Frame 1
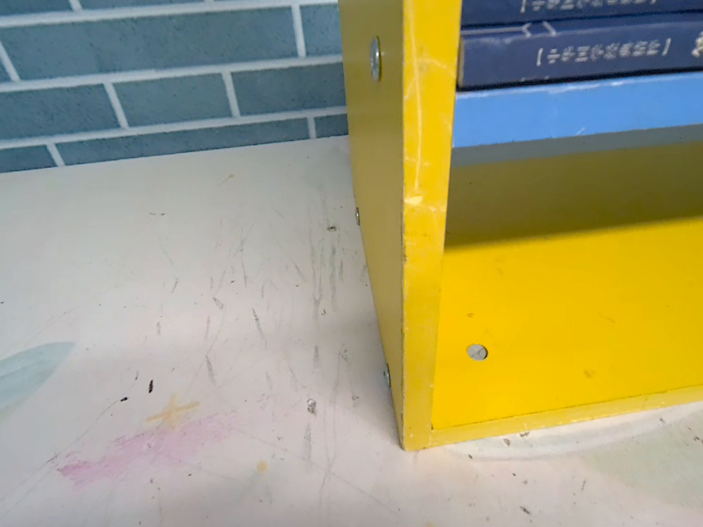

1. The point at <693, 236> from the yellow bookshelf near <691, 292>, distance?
Approximately 47mm
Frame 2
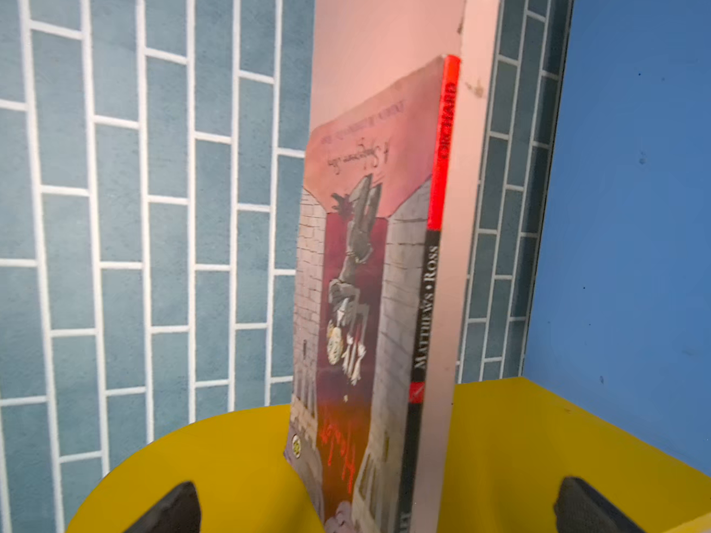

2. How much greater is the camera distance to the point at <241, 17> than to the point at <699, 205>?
Approximately 100mm
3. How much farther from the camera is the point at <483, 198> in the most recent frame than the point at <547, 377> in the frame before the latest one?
276mm
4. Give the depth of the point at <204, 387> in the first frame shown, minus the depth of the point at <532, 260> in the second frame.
-290mm
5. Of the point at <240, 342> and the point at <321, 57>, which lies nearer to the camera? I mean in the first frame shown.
The point at <240, 342>
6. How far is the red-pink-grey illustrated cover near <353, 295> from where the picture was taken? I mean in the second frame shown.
Approximately 152mm
